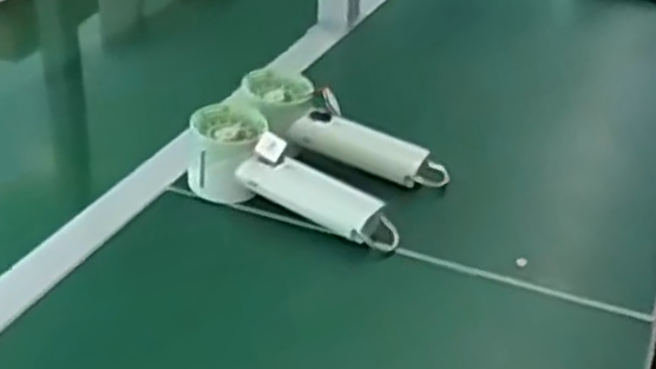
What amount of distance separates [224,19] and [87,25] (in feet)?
4.006

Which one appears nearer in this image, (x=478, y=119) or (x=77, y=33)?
(x=77, y=33)

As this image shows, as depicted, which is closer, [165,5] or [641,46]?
[641,46]

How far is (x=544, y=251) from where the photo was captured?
1592 millimetres

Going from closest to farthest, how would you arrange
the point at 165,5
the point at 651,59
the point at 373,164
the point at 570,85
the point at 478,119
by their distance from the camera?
the point at 373,164 < the point at 651,59 < the point at 570,85 < the point at 478,119 < the point at 165,5

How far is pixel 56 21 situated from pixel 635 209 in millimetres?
946

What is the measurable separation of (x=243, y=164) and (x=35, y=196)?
834 millimetres

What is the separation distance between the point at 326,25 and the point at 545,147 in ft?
1.944

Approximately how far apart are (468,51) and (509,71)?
0.274 feet

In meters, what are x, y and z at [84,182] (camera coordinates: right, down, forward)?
(-0.393, -0.004, 1.425)

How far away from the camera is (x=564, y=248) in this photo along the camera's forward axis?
156.3cm

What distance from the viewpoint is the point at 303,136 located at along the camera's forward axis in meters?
0.789

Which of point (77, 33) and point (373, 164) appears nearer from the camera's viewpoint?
point (373, 164)

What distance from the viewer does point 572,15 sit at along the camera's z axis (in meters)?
1.380

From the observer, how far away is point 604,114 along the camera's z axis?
4.635 ft

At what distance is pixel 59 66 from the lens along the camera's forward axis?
1.357 metres

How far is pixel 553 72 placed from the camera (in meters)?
1.451

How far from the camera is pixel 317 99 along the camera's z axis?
79.8 centimetres

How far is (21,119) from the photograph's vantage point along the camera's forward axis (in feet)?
4.570

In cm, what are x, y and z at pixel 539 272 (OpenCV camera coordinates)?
(37.7, 15.8, 160.0)

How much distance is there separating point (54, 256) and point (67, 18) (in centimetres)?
70.0

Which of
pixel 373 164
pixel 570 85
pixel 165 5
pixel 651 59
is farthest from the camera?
pixel 165 5

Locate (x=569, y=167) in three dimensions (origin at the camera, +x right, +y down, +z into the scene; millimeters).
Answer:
(406, -28, 1508)
